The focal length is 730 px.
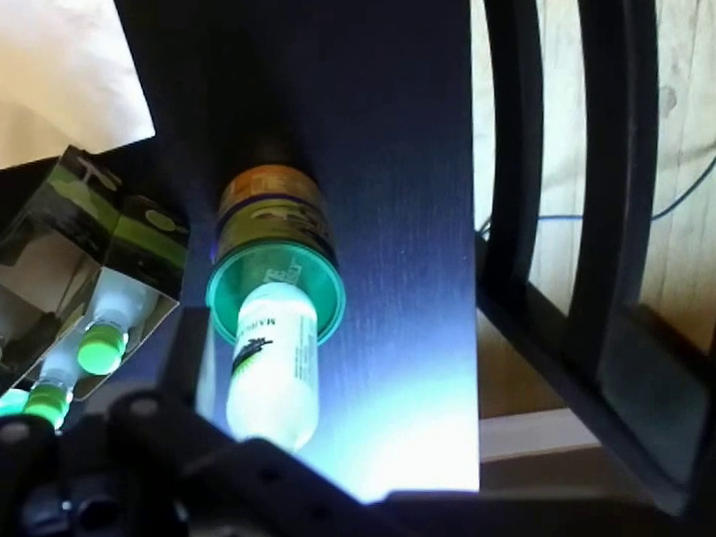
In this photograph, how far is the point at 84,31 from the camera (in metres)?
0.47

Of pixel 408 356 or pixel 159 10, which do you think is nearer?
pixel 159 10

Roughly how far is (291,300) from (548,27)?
1017 mm

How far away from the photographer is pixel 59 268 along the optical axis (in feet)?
1.63

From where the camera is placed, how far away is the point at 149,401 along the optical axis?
11.3 centimetres

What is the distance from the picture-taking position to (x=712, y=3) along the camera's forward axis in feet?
4.24

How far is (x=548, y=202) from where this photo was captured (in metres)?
1.45

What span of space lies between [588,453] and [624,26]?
1.38 meters

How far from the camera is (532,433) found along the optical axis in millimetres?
1664

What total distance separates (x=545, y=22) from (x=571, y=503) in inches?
50.62

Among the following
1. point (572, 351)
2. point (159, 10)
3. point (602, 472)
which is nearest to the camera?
point (159, 10)

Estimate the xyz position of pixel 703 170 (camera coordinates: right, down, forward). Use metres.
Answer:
(0.640, -0.186, 1.451)

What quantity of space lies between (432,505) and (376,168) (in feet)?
1.54

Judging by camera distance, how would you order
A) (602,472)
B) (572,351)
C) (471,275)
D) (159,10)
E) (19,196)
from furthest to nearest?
(602,472), (471,275), (572,351), (19,196), (159,10)

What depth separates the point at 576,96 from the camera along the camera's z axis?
4.423 ft

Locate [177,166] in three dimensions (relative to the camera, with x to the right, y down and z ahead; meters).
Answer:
(-0.135, -0.077, 0.533)

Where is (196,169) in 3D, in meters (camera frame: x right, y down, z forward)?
(-0.121, -0.075, 0.537)

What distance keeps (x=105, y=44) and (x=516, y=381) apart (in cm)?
133.7

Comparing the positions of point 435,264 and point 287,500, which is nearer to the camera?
point 287,500

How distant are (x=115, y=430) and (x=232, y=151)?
44.4 cm

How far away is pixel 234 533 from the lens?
0.09 meters

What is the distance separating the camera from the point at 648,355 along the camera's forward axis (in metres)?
0.15

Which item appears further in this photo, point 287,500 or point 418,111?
point 418,111
